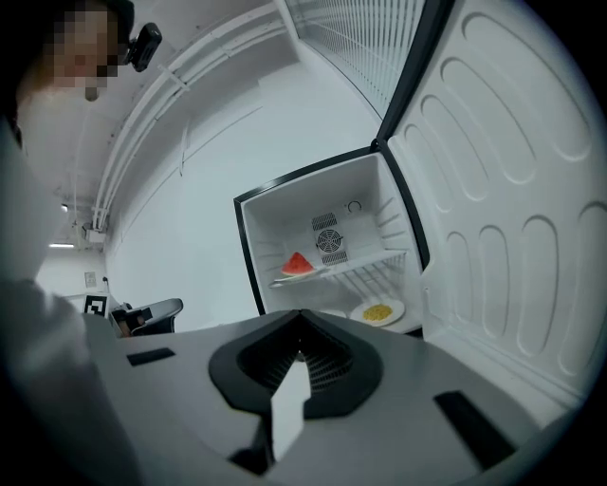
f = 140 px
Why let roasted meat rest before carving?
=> Resting helps the meat keep its juices when it is cut.
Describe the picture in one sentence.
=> A fisheye view from a gripper shows an open white fridge holding a red watermelon slice and a plate of yellow food, with a person partly visible at the left.
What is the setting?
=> A white room with a small fridge
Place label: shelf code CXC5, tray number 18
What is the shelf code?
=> The shelf code is CXC5.
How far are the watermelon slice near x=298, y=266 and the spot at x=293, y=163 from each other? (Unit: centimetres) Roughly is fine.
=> 57cm
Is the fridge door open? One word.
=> Yes
